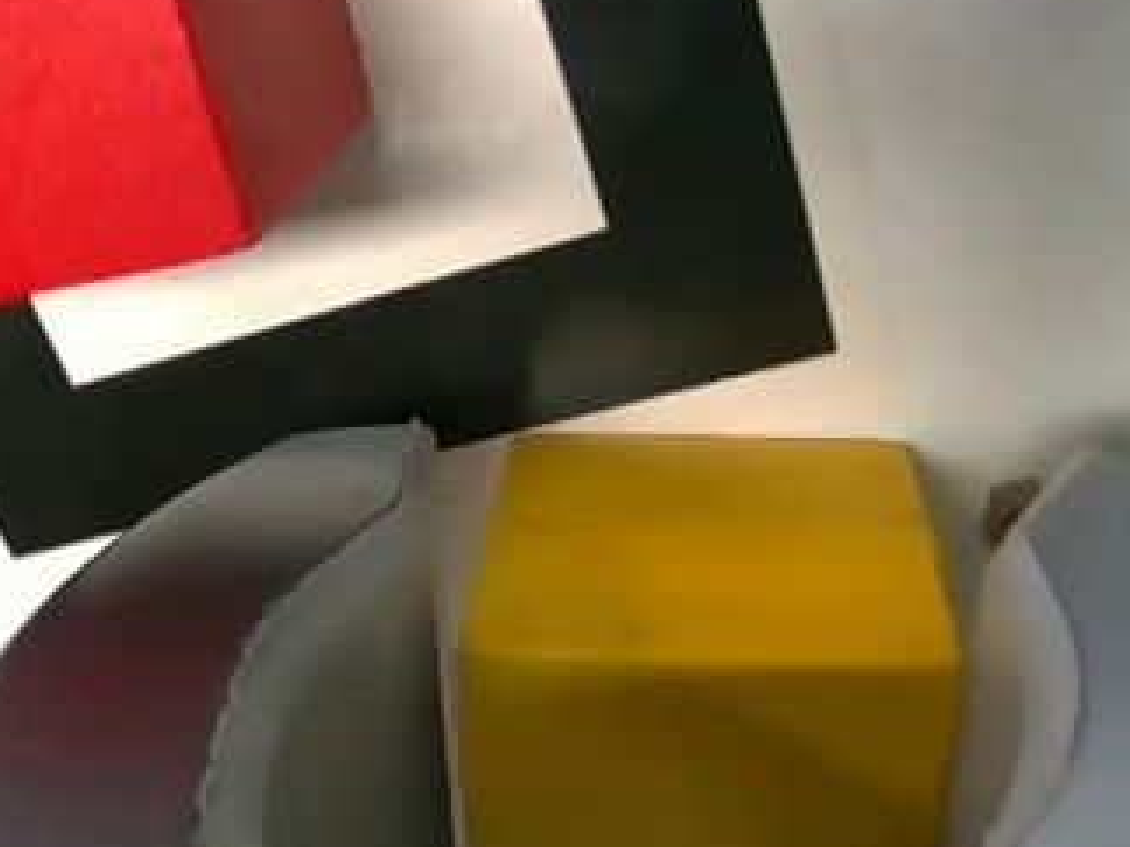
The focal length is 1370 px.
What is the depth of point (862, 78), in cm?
12.1
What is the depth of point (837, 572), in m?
0.117
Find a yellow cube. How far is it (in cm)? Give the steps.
Pixel: (704, 642)
Endpoints: (460, 707), (956, 707)
Apparent size = 956 − 460 = 496 px
True size ≈ 4.0 cm
Distance from the camera = focal length × true size / apparent size = 1370 × 4.0 / 496 = 11.0 cm
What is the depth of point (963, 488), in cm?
13.9
